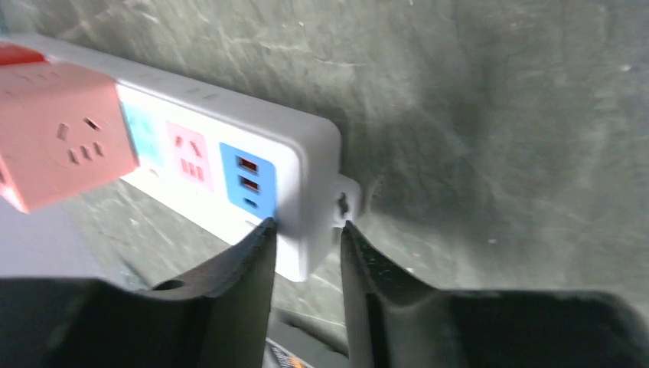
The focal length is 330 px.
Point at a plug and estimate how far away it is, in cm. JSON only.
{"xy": [66, 152], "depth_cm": 16.8}
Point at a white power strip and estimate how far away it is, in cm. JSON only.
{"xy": [239, 155], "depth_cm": 14.1}
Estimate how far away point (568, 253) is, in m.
0.12
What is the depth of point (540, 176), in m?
0.11
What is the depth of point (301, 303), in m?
0.24
